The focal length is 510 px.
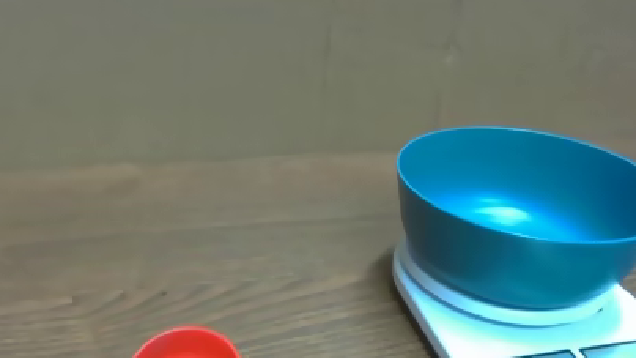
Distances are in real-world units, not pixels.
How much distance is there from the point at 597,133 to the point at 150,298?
0.626 metres

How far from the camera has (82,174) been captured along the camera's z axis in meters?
0.561

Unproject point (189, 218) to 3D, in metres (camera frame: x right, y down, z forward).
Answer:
(-0.124, 0.038, 0.483)

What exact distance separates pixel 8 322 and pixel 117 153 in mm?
283

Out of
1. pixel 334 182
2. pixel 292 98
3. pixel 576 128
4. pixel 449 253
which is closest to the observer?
pixel 449 253

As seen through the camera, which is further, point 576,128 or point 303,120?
point 576,128

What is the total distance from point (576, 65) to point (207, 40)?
453 millimetres

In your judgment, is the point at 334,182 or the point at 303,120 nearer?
the point at 334,182

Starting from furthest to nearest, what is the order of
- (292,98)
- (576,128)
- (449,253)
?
(576,128) → (292,98) → (449,253)

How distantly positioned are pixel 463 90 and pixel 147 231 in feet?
1.359

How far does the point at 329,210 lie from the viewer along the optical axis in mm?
508

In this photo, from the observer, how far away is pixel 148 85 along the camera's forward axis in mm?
564

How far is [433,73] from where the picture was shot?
24.90 inches

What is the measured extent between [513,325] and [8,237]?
0.420 m

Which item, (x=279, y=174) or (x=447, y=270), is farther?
(x=279, y=174)

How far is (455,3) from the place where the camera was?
0.603m

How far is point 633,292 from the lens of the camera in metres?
0.411

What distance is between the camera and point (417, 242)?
340 mm

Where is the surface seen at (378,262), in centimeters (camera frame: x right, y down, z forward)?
(5.0, 7.0, 43.1)

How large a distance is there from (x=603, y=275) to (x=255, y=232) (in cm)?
27.4

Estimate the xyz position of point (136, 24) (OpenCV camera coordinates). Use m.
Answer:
(-0.192, -0.162, 0.536)

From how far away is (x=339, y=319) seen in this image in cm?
36.3

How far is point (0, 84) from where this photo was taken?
529 mm
